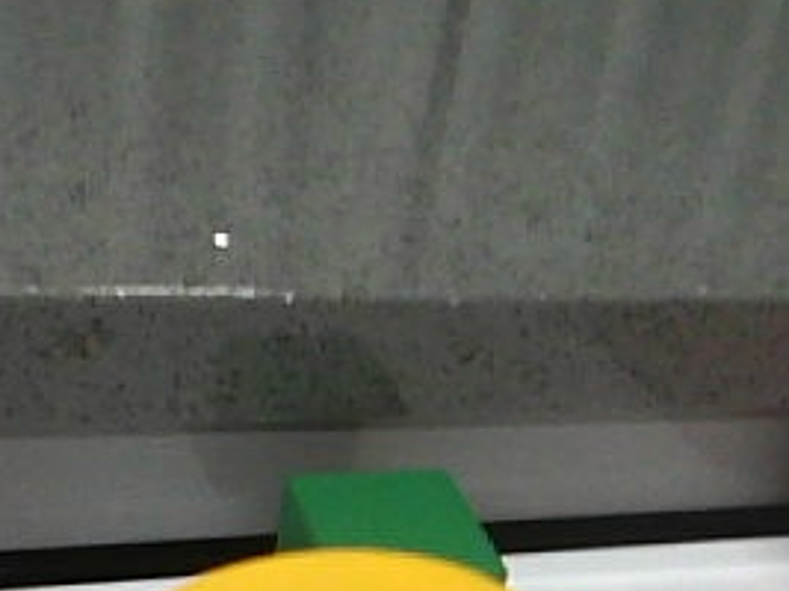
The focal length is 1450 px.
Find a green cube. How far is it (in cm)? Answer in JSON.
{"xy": [415, 512], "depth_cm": 39.2}
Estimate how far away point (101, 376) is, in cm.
38.3
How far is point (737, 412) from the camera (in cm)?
46.1
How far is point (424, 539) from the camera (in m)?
0.38
